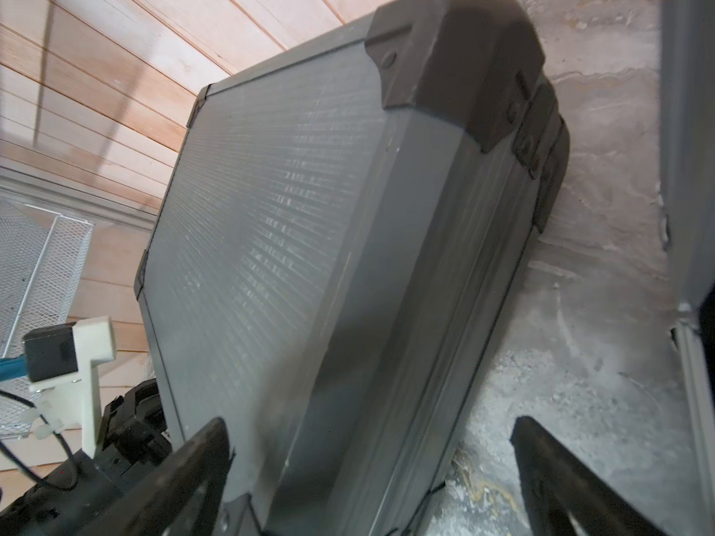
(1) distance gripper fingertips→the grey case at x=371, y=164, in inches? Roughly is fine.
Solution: Distance is 3 in.
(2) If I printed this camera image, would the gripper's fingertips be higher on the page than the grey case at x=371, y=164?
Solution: No.
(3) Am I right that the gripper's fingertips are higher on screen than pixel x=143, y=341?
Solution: No.
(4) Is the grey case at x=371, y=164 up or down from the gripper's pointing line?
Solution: Go up.
